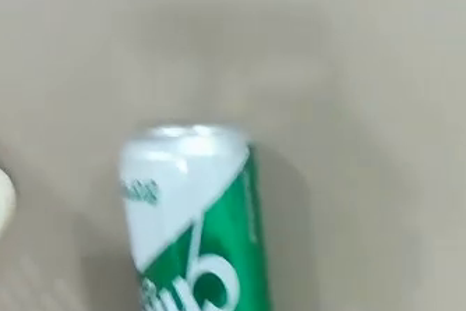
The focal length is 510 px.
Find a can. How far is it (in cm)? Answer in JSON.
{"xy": [187, 176], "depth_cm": 16.6}
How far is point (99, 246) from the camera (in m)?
0.224
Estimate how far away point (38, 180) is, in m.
0.217
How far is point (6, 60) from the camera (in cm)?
20.5
